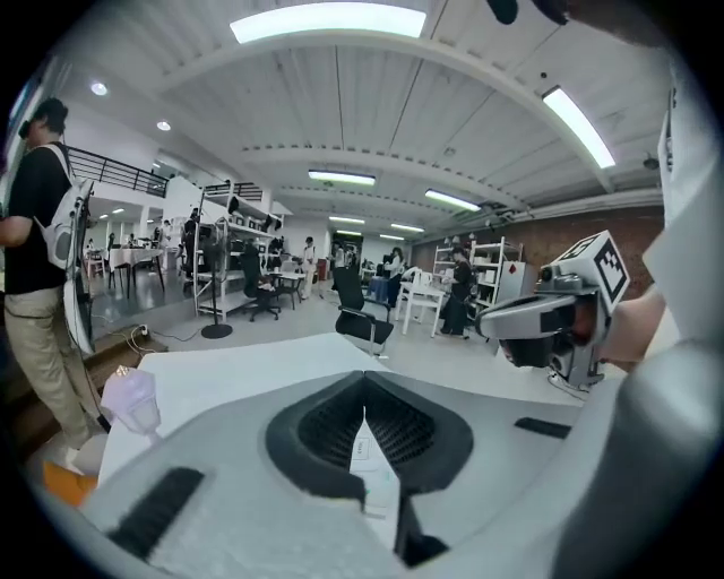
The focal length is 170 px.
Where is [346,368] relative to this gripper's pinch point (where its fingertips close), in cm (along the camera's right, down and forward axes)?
(-5.7, 19.9, 40.2)

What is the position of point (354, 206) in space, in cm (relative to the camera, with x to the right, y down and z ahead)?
(-22.6, -249.5, 487.1)

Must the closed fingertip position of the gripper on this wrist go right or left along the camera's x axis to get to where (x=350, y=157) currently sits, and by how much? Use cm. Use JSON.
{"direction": "left", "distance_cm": 21.0}

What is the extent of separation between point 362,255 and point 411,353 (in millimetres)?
3795

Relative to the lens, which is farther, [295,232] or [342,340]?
[295,232]

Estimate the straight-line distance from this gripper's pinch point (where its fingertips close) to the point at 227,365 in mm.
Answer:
524

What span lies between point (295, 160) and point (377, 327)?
9.920ft

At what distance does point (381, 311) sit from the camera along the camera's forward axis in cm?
392.5

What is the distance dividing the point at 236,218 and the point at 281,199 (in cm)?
287.4

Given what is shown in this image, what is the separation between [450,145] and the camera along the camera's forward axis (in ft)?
6.085

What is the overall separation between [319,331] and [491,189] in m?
4.162

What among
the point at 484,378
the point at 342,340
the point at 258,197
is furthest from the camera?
the point at 258,197

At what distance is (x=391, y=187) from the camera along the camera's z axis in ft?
12.154

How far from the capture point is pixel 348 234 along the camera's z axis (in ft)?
16.926

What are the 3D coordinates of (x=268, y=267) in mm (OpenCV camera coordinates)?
(-2060, -468, 3483)

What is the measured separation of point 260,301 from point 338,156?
292.2cm

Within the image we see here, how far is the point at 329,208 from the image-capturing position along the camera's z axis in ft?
16.221

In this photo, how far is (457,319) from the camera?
9.319 ft

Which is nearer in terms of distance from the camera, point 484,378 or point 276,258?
point 484,378

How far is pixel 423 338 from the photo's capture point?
2.712 meters

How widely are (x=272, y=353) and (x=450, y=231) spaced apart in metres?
5.995

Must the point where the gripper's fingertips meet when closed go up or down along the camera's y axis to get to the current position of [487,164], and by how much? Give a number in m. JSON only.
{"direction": "up", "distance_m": 2.056}

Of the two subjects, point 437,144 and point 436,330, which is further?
point 436,330

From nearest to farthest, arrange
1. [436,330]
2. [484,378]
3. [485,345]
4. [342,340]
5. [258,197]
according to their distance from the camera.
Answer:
1. [342,340]
2. [484,378]
3. [485,345]
4. [436,330]
5. [258,197]

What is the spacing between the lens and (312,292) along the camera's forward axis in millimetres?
4878

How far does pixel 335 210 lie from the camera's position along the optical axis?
16.355 ft

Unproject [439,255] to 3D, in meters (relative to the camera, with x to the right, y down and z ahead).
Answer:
(2.618, -1.142, 5.441)
